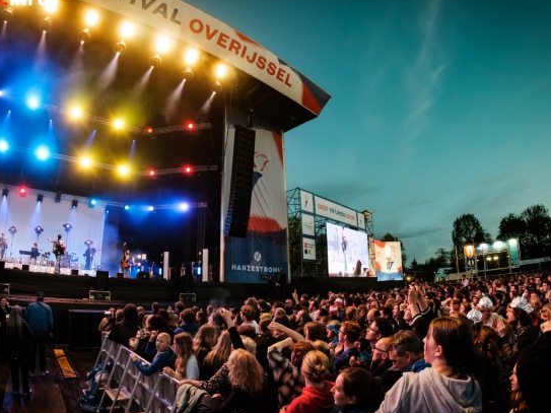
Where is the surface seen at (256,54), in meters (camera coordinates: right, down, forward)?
(-0.86, -6.46, 16.48)

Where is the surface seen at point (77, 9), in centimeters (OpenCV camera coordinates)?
(-634, -628, 1208)

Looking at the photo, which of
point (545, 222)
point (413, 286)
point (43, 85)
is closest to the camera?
point (413, 286)

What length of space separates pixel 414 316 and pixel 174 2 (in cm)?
1318

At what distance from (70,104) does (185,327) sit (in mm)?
14949

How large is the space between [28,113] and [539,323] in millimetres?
19395

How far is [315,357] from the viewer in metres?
2.66

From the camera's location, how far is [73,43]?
13724mm

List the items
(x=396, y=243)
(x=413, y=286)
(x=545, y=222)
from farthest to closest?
(x=545, y=222) > (x=396, y=243) > (x=413, y=286)

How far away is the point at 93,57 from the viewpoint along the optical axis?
14.6m

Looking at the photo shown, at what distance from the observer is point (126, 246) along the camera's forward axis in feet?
67.3

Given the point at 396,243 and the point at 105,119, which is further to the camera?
the point at 396,243

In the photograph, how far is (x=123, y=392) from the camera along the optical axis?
6.15 m

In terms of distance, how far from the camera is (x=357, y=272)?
81.4ft

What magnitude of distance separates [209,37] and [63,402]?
12839 millimetres

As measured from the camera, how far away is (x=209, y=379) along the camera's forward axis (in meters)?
3.89

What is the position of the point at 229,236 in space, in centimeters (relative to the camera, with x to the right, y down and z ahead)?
(-203, 135, 1660)

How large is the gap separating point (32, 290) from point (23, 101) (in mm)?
8945

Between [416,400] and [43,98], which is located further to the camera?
[43,98]

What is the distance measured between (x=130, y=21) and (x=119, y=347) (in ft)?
36.2

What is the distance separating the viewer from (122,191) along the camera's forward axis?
810 inches

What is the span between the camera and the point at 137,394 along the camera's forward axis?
556 cm

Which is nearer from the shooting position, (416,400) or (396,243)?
(416,400)
